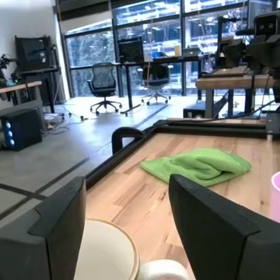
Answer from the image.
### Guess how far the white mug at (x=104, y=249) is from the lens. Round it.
19 centimetres

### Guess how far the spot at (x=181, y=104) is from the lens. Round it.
470 centimetres

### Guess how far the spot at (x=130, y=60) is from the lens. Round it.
432 centimetres

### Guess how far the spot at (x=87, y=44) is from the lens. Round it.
538 centimetres

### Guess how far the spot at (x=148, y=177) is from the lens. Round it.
54 centimetres

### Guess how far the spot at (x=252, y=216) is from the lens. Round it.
7 centimetres

